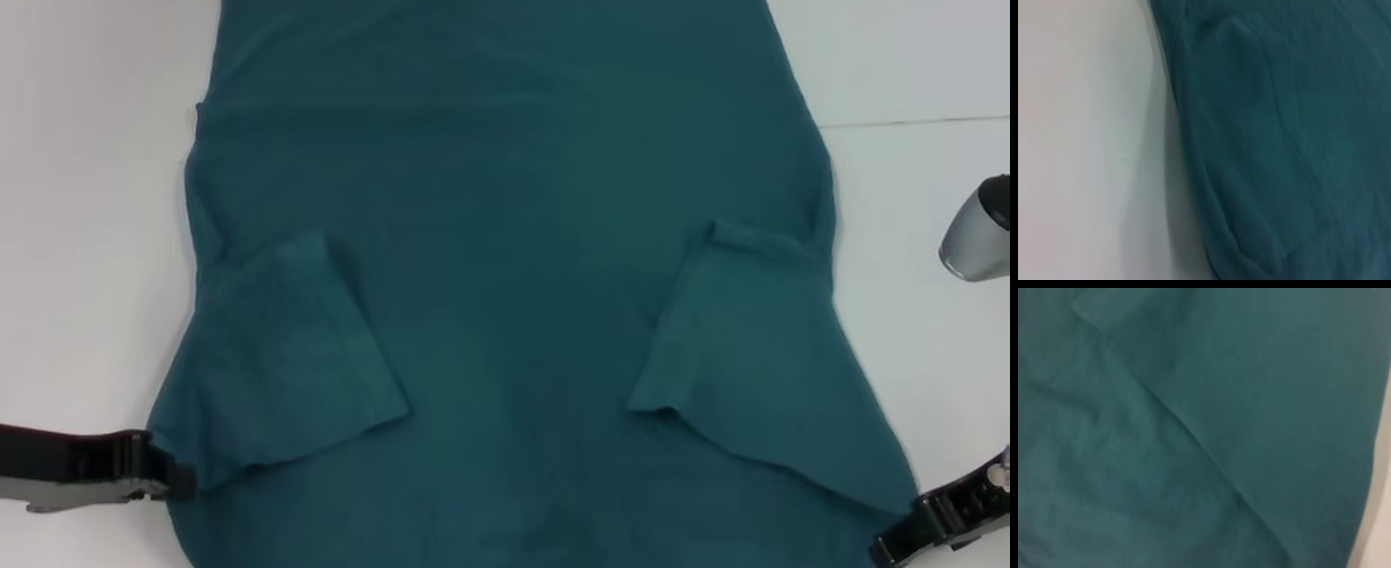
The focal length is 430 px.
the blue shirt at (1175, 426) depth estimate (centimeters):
21.5
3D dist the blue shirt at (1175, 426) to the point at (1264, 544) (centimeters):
7.1
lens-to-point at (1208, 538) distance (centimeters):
20.3
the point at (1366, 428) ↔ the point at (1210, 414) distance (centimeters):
7.3
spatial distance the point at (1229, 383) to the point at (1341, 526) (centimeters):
8.4
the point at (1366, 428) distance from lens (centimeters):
19.9
